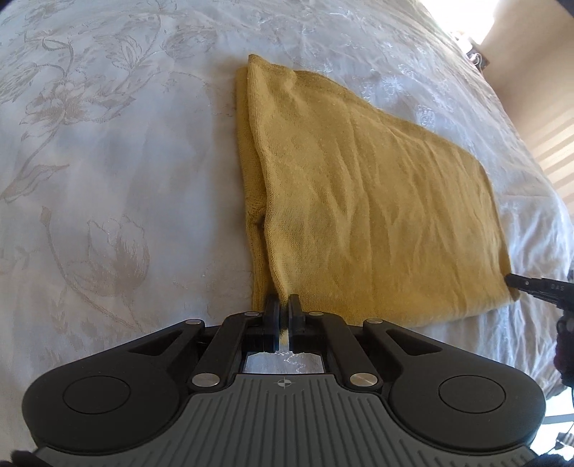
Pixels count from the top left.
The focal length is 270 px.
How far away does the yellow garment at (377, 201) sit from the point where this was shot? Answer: about 7.8 inches
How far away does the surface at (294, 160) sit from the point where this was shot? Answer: about 7.0 inches
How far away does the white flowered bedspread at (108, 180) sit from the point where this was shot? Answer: about 5.2 inches
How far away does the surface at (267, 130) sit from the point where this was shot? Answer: about 7.1 inches
